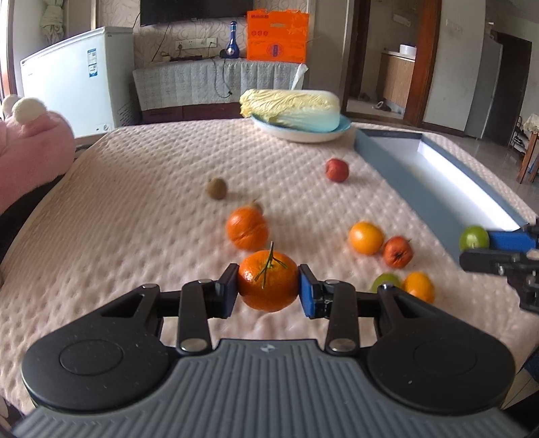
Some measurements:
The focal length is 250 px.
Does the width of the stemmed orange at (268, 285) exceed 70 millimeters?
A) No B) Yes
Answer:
A
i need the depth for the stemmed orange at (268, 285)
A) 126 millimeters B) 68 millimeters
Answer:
A
